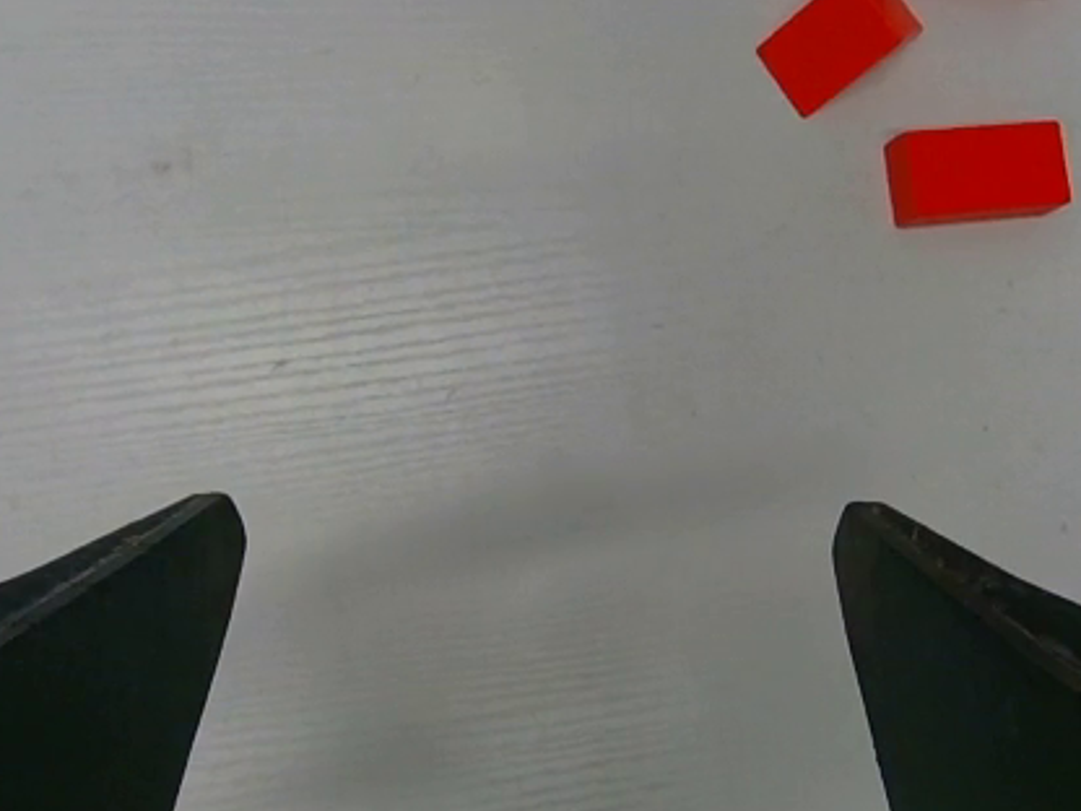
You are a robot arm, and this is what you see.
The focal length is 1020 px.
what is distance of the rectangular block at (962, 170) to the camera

It's roughly 28.8 centimetres from the lens.

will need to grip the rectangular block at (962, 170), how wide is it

I'd put it at 2.6 centimetres.

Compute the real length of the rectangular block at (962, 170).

It comes to about 5.2 centimetres.

